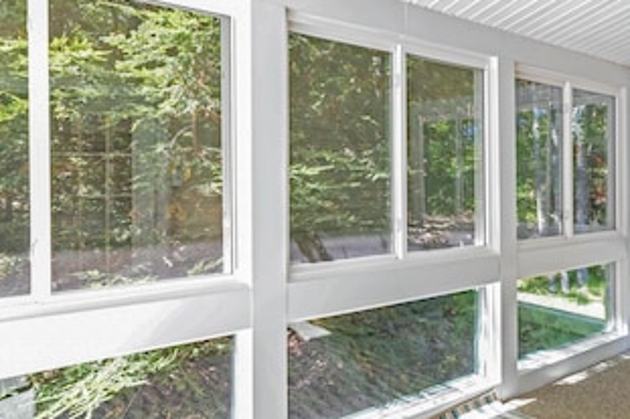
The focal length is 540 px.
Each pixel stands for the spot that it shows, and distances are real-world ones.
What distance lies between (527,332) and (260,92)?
2502 millimetres

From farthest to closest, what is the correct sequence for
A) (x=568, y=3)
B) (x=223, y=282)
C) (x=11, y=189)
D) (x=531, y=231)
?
(x=531, y=231) > (x=568, y=3) > (x=223, y=282) > (x=11, y=189)

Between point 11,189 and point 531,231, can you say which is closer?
point 11,189

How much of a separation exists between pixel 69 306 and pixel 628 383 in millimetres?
3462

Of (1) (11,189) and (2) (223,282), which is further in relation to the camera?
(2) (223,282)

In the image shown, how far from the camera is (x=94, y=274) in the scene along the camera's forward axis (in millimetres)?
2255

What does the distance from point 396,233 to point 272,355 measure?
970mm

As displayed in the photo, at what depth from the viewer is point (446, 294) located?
3213 millimetres

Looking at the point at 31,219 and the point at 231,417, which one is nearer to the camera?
the point at 31,219

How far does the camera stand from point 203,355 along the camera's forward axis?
248 cm

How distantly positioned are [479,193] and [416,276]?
31.1 inches

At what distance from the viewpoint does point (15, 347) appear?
6.73 feet

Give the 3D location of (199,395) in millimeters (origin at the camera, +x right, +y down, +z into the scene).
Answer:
(-481, 815, 2491)

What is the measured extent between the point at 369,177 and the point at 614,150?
2.58 m

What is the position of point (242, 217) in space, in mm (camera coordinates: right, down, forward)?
(-309, 33, 2522)

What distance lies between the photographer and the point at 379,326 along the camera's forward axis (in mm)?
2992

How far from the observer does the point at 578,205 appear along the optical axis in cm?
395

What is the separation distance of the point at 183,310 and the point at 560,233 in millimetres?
2815

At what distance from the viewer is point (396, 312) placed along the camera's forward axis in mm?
3045

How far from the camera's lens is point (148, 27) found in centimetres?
235

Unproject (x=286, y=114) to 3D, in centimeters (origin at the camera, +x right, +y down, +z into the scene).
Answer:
(-11, -46, 258)

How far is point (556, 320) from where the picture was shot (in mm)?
3816

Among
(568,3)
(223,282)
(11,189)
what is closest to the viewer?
(11,189)
